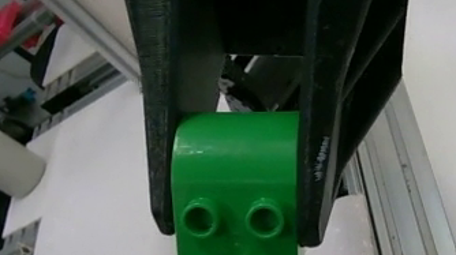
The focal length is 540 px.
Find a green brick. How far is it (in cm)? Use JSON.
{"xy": [234, 160], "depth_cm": 13.3}
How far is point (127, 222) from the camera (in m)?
0.694
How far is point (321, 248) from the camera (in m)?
0.508
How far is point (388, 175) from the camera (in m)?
0.524
